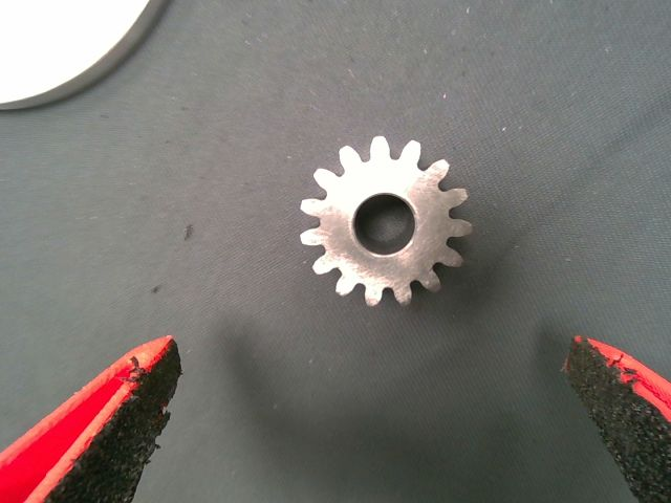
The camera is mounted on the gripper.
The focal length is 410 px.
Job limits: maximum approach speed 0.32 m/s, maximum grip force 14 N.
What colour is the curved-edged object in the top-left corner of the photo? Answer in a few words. White
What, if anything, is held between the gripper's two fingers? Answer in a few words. Nothing
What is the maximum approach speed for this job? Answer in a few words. 0.32 m/s
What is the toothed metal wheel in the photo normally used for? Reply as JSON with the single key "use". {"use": "transmitting rotation between parts of a machine"}
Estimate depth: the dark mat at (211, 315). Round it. 13 cm
